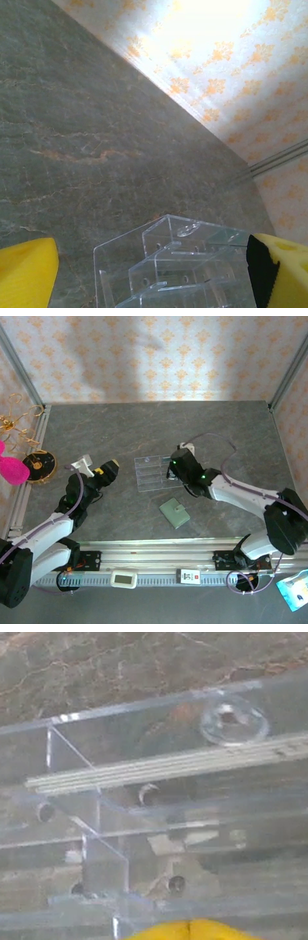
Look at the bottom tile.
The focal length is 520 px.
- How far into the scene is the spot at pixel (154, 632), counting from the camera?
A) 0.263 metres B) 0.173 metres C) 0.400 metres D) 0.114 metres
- A
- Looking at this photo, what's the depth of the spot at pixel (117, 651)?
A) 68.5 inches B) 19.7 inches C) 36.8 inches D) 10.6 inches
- D
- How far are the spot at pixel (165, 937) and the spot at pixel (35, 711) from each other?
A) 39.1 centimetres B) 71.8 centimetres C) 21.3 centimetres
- C
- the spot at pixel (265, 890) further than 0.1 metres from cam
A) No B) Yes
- B
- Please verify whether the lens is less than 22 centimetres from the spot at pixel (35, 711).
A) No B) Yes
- A
